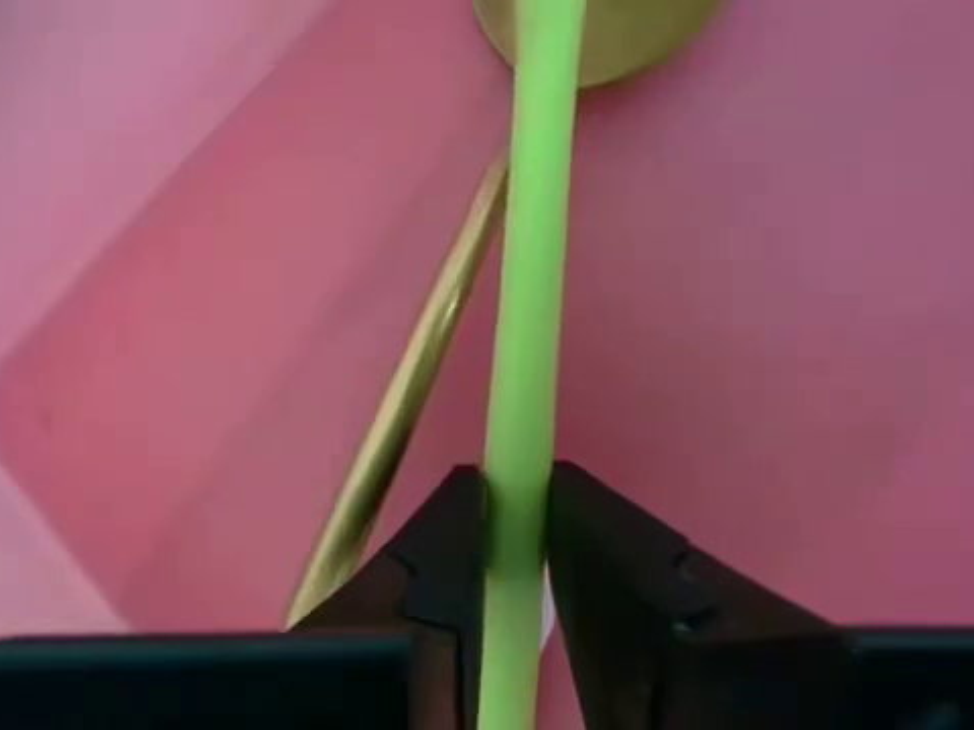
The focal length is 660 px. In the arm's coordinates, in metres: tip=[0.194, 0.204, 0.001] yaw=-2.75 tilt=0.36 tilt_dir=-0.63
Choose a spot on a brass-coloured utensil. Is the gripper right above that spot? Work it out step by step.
Brass-coloured utensil: at (402, 414)
Where the gripper would land: (506, 486)
Offset right in the picture ≈ -0.020 m
Offset up in the picture ≈ 0.012 m
Picture right, in the arm's axes = (cos(yaw), sin(yaw)) = (cos(-2.75), sin(-2.75)) = (-0.924, -0.382)
Picture up, in the arm's axes = (-sin(yaw), cos(yaw)) = (0.382, -0.924)
Move = offset right · picture right + offset up · picture up = -0.020 · (-0.924, -0.382) + 0.012 · (0.382, -0.924) = (0.023, -0.003) m
Goal = tip + move = (0.194, 0.204) + (0.023, -0.003) = (0.217, 0.201) m
Length of the move = √(0.023² + (-0.003)²) = 0.023 m
Lined up (within 0.02 m)? 0.023 ≥ 0.02, so no
